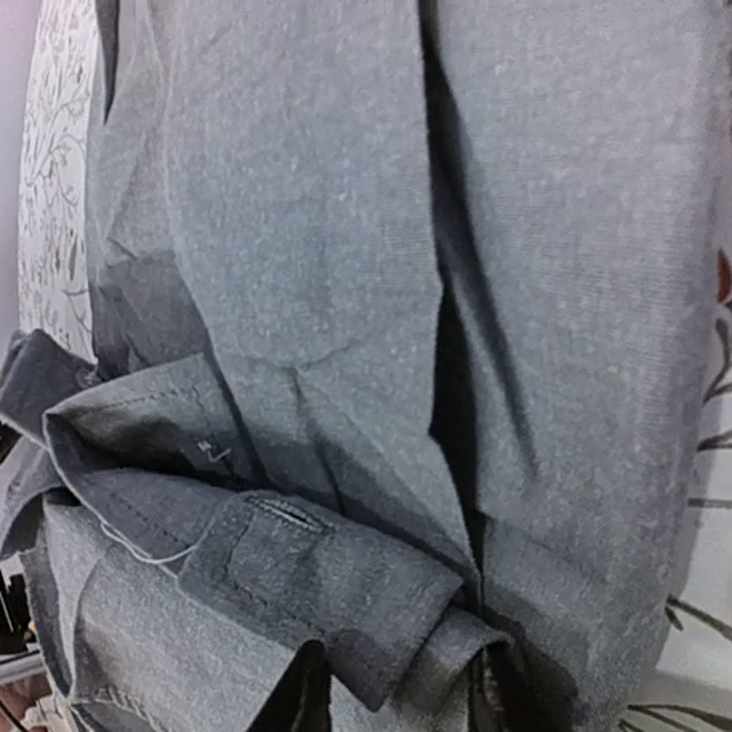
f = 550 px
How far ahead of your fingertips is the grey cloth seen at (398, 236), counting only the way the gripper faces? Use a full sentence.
The axial distance from the jaws to the grey cloth seen at (398, 236) is 1.9 centimetres.
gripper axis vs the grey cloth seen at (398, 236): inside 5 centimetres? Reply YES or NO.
NO
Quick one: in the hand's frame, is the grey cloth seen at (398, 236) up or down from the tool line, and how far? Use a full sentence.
The gripper's vertical error to the grey cloth seen at (398, 236), expressed in its own frame, is 7.3 centimetres up.
